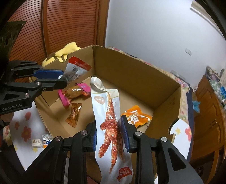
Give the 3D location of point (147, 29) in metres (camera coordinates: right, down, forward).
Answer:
(0.750, -1.292, 1.286)

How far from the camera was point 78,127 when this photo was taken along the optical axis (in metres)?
0.202

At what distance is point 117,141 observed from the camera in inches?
3.78

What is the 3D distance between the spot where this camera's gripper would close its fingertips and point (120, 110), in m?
0.123

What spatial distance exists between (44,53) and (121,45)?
1730 millimetres

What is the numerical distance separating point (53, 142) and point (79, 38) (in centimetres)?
109.7

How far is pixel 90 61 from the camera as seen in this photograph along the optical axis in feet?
0.972

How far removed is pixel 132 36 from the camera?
5.105 feet

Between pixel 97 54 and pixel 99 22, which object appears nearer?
pixel 97 54

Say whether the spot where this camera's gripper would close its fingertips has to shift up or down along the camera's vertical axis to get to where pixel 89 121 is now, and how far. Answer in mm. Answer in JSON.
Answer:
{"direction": "down", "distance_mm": 38}

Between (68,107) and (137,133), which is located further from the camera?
(68,107)

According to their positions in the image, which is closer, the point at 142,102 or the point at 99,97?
the point at 99,97

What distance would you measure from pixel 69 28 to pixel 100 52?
77.0 cm

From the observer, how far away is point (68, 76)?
0.134 metres

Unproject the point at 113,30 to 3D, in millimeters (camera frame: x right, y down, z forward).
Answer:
(60, -1521, 1674)

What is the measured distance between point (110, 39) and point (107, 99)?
7.306 ft

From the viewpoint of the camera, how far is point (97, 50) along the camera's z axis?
272 mm

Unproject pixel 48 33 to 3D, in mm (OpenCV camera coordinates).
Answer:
(-567, -550, 483)

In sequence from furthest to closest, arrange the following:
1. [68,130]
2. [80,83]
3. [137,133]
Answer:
[80,83] > [68,130] > [137,133]

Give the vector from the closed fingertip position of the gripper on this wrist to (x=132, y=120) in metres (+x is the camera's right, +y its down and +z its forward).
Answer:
(0.054, 0.029, 0.079)

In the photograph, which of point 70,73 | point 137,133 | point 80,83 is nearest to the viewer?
point 137,133

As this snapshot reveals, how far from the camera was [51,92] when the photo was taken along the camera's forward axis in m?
0.220

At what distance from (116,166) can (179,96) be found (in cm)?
17.0

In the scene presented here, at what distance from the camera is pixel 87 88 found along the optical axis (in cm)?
27.9

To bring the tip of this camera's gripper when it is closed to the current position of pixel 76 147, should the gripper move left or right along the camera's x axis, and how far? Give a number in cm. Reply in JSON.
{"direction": "left", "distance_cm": 2.9}

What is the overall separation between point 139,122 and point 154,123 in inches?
1.54

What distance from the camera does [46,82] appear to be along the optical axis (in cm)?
10.2
